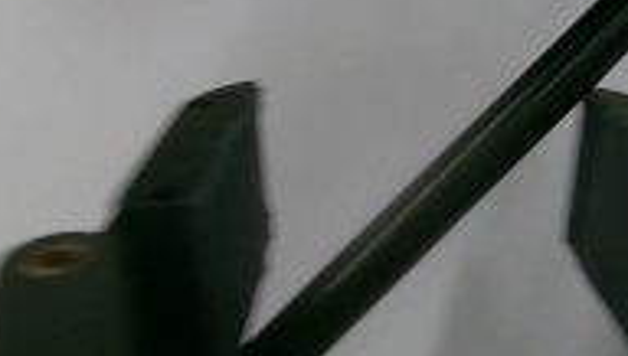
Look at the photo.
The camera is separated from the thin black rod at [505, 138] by 8.0 cm.
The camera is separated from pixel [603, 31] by 8.1 cm.
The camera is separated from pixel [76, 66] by 21.9 cm.
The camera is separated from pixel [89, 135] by 20.7 cm.
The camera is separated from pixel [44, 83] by 22.4 cm.
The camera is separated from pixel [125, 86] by 20.7 cm.
